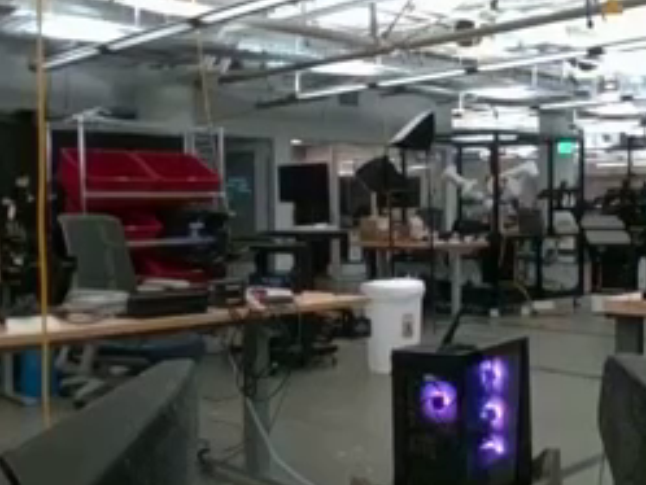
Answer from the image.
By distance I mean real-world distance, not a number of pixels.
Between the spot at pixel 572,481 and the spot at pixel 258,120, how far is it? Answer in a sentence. They're about 9 ft apart.
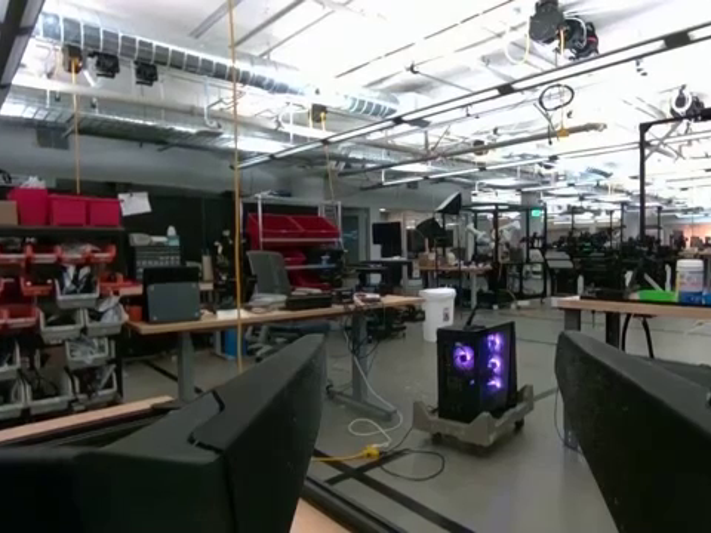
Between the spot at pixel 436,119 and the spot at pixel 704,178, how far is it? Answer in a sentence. They're about 8 ft apart.
